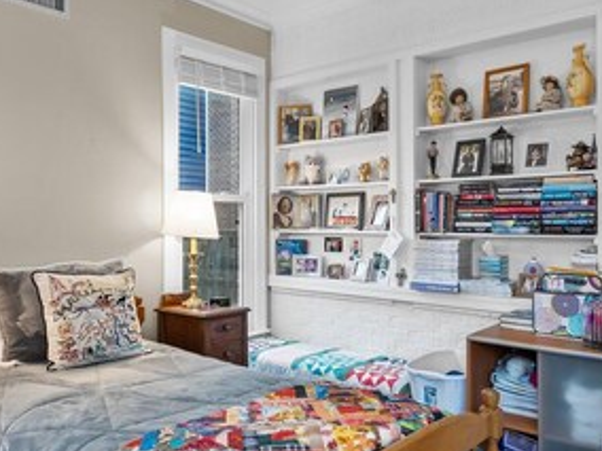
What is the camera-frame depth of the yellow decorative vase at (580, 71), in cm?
294.7
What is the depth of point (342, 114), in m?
4.076
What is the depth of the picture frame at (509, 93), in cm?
330.9
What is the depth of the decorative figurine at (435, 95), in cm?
350.6
